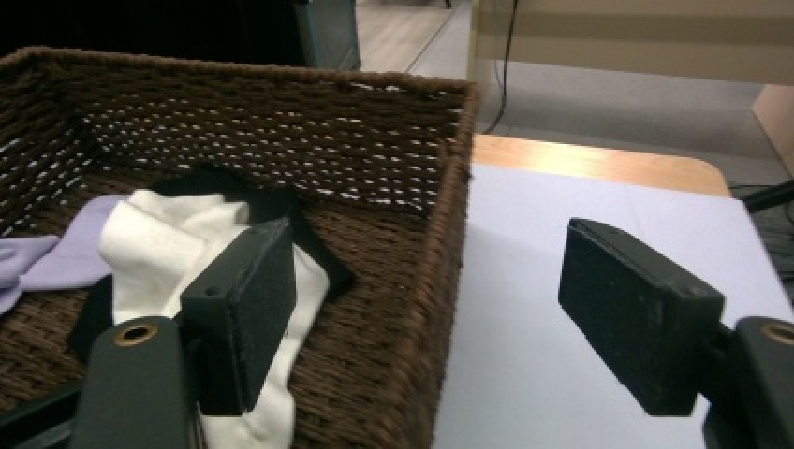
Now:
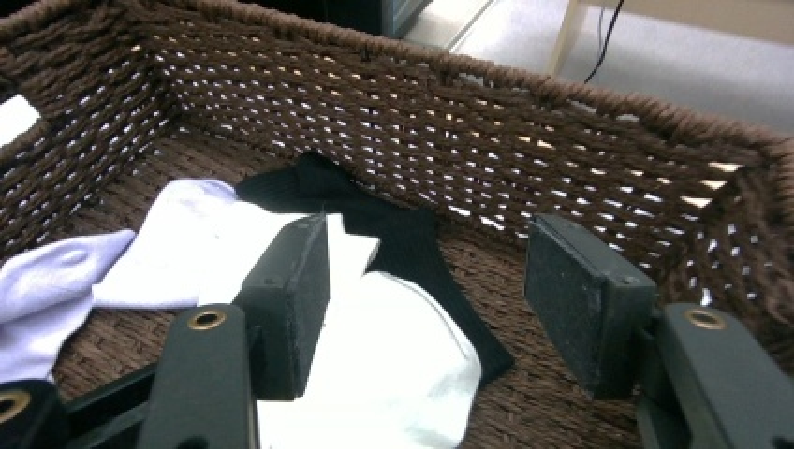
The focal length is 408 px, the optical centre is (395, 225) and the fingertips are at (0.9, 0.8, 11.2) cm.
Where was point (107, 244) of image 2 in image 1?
[33, 244]
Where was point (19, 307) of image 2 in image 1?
out of view
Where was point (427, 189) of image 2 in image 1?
[299, 179]
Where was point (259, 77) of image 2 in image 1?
[157, 110]
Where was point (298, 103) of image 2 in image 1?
[191, 126]
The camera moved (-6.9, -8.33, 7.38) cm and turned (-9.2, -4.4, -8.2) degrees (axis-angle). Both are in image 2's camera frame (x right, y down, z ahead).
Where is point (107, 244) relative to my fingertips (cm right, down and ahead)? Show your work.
Same point in image 1: (33, 244)
Lens distortion: small
With the camera's turn undone = (33, 244) rotated by (9.2, 4.4, 8.2) degrees = (86, 132)
Parallax in y = 132 - 244 = -112 px
Pixels from centre = 132 - 225 = -93 px
Depth = (focal length * move down - pixels from centre * move ahead) / parallax = (408 * (-8.33) - (-93) * 7.38) / (-112) = (-3398.64 - (-686.34)) / (-112) = -2712.3 / (-112) = 24.2 cm
Right of the camera = (x - centre x) * depth / focal length = (107 - 395) * 24.2 / 408 = -17.1 cm
Down from the camera = (y - centre y) * depth / focal length = (244 - 225) * 24.2 / 408 = 1.1 cm
From the fingertips = (right, down, depth) - fingertips = (-17.1, 1.1, 24.2) - (0.9, 0.8, 11.2) = (-18.0, 0.3, 13.0) cm
Between the fingers? no
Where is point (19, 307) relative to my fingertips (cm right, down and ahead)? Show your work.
Same point in image 1: out of view, so can't triangulate
Depth by eye ≈ 21.5 cm
Right of the camera ≈ -20.0 cm
Down from the camera ≈ 4.4 cm
From the fingertips = (right, down, depth) - fingertips = (-20.0, 4.4, 21.5) - (0.9, 0.8, 11.2) = (-20.9, 3.6, 10.3) cm
Between the fingers? no
